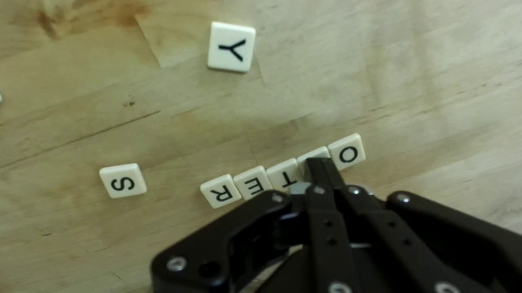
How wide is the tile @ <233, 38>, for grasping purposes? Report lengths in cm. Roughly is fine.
About 2 centimetres
